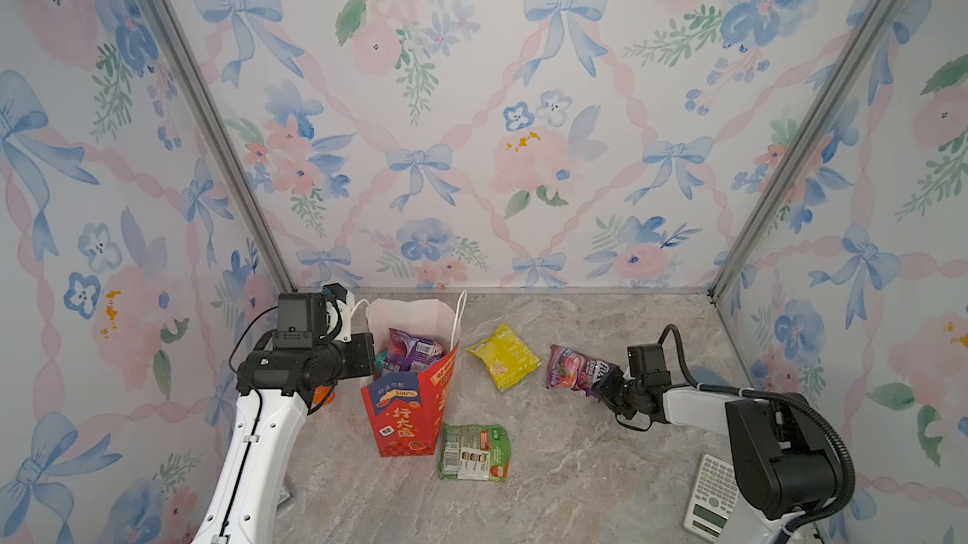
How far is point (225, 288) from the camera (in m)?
0.972
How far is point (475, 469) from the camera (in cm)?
90.7
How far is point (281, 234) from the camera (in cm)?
112.3
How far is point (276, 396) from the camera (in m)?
0.487
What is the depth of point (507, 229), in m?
1.124
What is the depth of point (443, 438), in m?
0.943
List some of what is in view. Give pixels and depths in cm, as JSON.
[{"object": "purple snack packet back side", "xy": [405, 353], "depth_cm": 86.9}, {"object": "yellow snack packet", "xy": [507, 358], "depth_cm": 106.0}, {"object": "small green snack packet", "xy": [481, 452], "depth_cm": 93.4}, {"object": "red paper gift bag", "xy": [405, 407], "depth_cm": 81.6}]
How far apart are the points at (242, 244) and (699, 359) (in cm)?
113.6
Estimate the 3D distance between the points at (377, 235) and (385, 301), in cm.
35.3
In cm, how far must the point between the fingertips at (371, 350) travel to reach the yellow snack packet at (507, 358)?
37.7
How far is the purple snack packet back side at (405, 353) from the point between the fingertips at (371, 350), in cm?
9.7
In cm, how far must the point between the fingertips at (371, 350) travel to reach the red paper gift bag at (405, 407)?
12.2
